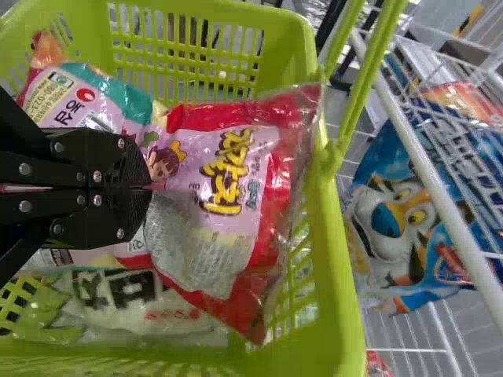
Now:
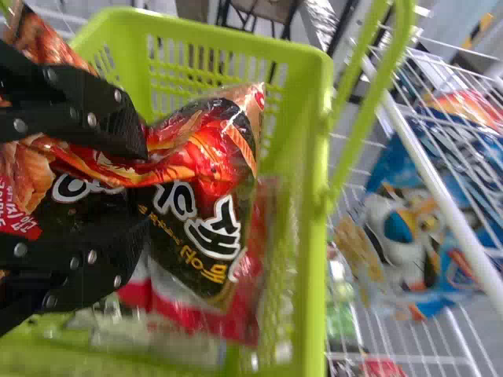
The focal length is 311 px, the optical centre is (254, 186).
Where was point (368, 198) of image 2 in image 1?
[357, 189]
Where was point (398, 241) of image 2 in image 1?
[385, 234]
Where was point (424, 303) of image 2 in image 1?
[409, 297]
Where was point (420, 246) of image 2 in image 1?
[408, 240]
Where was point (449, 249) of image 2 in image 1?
[436, 244]
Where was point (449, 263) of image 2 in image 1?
[435, 258]
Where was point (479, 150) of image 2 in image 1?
[472, 144]
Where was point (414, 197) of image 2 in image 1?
[404, 190]
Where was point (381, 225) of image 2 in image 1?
[369, 217]
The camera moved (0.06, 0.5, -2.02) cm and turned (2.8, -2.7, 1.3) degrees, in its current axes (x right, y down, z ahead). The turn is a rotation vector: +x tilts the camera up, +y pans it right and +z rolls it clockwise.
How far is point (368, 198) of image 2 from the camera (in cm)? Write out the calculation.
In image 1: (357, 189)
Lens distortion: small
With the camera's turn undone = (357, 189) rotated by (-2.8, 2.7, -1.3) degrees = (374, 202)
Disparity in x = 374 - 368 = 6 px, too small to triangulate
Depth: about 50.4 cm
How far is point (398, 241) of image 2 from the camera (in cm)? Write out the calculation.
In image 1: (385, 234)
Lens distortion: small
With the camera's turn undone = (385, 234) rotated by (-2.8, 2.7, -1.3) degrees = (405, 248)
Disparity in x = 405 - 398 = 7 px, too small to triangulate
Depth: about 43.0 cm
